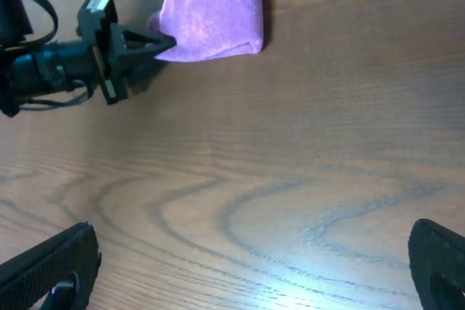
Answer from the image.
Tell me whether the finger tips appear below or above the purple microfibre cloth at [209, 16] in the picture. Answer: The finger tips appear below the purple microfibre cloth at [209, 16] in the picture.
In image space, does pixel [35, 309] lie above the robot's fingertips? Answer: Nope.
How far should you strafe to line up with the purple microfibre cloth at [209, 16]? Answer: 1.8 inches to the left to line up with the purple microfibre cloth.
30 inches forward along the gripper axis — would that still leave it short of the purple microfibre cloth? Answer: nope
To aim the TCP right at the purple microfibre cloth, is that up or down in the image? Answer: Up from the camera's view.
